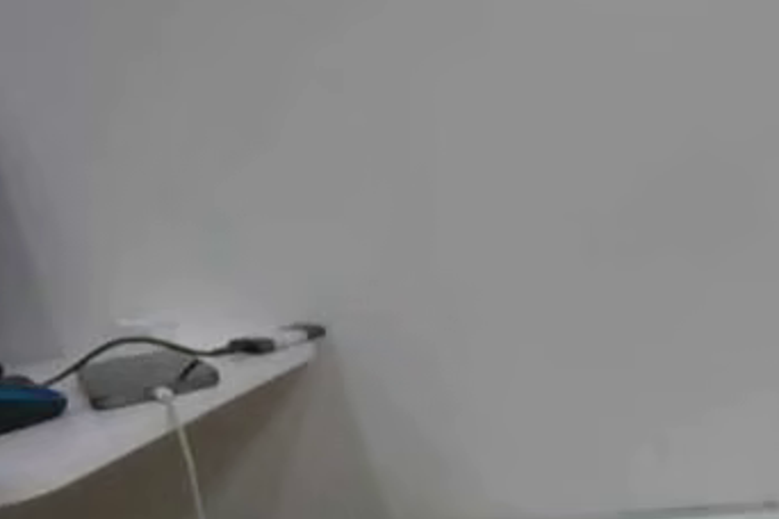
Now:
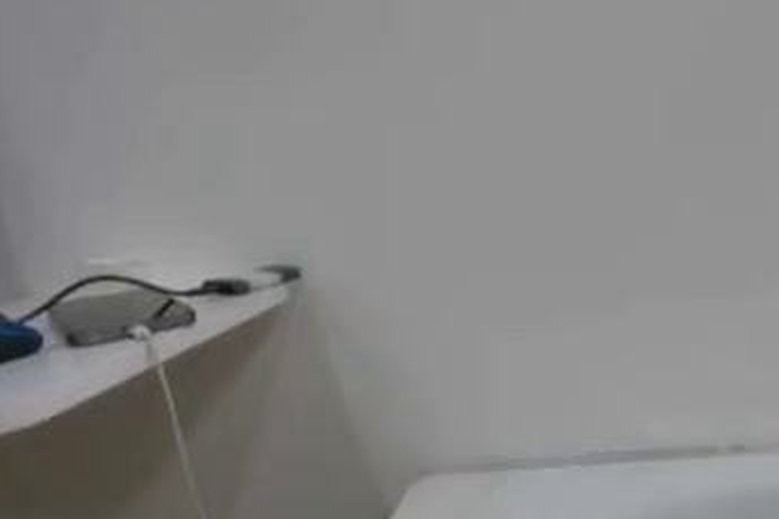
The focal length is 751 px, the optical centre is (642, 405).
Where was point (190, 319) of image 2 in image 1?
[213, 380]
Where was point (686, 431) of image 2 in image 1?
[716, 488]
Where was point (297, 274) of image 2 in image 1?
[322, 332]
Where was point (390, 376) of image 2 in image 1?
[414, 434]
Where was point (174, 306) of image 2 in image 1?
[198, 367]
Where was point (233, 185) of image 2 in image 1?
[262, 245]
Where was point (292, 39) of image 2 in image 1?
[322, 103]
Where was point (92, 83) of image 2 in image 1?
[129, 149]
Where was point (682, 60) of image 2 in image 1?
[707, 115]
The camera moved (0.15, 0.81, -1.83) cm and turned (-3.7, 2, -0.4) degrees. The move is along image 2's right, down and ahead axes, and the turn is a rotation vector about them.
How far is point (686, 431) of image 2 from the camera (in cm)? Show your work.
Same point in image 1: (716, 488)
Lens distortion: small
Corrected for the turn = (716, 488) rotated by (3.7, -2, 0.4) degrees = (689, 439)
Parallax in y = 439 - 431 = 8 px, too small to triangulate
Depth: about 76.9 cm
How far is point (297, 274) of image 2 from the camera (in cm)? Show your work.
Same point in image 1: (322, 332)
Lens distortion: small
Corrected for the turn = (322, 332) rotated by (3.7, -2, 0.4) degrees = (288, 279)
Parallax in x = 288 - 297 = -9 px, too small to triangulate
Depth: about 71.8 cm
